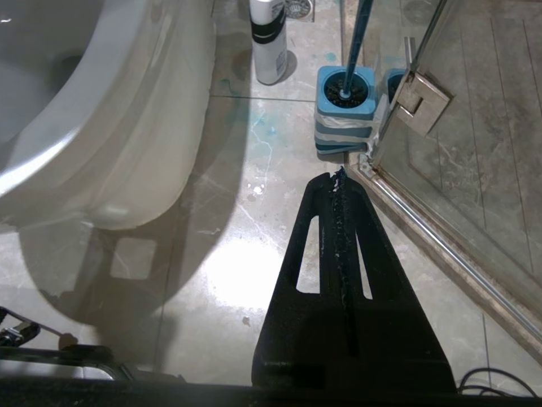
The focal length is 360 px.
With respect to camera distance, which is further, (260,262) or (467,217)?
(260,262)

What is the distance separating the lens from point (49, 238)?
759 millimetres

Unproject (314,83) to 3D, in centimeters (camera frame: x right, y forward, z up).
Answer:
(10.2, 84.4, 27.9)

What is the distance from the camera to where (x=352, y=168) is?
2.362ft

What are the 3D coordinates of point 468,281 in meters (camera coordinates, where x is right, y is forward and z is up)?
(0.344, 0.610, -0.135)

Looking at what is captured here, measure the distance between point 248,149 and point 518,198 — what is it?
1.690 feet

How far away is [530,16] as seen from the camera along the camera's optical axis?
0.306 meters

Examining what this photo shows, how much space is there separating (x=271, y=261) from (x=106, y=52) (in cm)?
45.1

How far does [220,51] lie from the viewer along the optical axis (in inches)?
34.66

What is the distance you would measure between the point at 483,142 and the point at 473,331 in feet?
1.203

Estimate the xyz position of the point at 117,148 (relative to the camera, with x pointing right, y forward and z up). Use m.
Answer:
(-0.181, 0.449, 0.065)

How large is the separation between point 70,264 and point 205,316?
0.287 m

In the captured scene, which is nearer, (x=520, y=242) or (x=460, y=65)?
(x=460, y=65)

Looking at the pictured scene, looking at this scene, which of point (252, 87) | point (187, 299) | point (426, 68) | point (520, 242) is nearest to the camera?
point (426, 68)

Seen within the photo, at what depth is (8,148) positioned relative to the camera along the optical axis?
0.348 metres

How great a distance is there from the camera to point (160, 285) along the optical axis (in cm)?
71.0

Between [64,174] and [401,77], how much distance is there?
41.8 centimetres

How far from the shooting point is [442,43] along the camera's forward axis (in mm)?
383

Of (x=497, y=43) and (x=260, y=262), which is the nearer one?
(x=497, y=43)

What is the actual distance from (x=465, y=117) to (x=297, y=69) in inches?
20.11

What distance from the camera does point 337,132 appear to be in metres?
0.666

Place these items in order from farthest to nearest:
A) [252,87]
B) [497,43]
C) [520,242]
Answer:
[252,87] → [520,242] → [497,43]

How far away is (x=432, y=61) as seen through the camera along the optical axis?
409 millimetres
